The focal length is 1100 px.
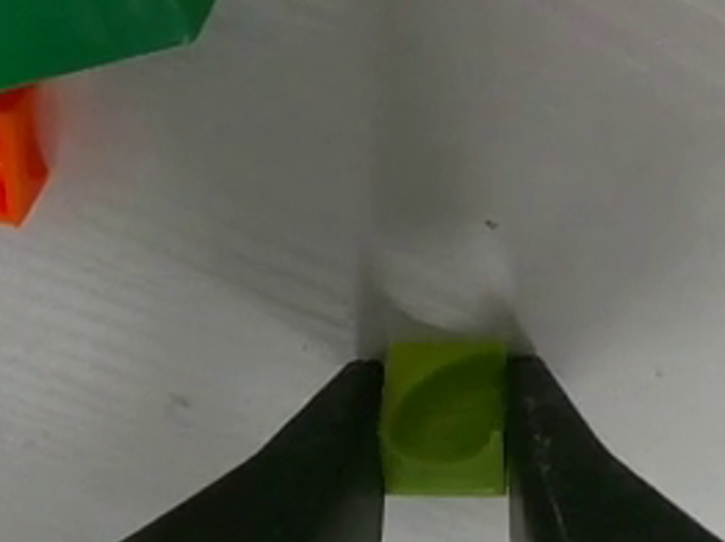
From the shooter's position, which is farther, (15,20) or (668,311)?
(668,311)

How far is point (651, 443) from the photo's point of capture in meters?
0.155

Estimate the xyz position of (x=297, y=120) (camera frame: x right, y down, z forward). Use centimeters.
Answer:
(-0.7, -1.7, 12.5)

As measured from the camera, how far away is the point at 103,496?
179mm

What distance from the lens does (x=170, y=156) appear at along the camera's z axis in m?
0.131

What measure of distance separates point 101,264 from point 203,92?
3.2cm

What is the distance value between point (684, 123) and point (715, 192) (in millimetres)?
11

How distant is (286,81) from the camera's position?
4.81 inches

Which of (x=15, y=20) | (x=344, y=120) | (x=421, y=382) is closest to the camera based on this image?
(x=15, y=20)

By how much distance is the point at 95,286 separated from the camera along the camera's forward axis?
148mm

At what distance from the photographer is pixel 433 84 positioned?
12.0cm

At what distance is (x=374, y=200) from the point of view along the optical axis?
0.132 m

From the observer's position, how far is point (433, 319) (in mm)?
144

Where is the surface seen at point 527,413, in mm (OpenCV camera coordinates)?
(18, 15, 119)

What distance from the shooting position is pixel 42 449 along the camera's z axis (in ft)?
0.566

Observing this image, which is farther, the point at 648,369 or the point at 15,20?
the point at 648,369

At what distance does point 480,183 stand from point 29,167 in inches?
2.03

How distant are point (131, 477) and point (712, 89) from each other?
0.352 ft

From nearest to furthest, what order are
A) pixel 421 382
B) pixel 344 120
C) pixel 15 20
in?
pixel 15 20, pixel 344 120, pixel 421 382

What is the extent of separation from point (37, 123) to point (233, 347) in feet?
0.133

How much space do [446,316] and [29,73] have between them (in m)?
0.061

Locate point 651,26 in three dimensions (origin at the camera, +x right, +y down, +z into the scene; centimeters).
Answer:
(3.0, -2.6, 11.1)
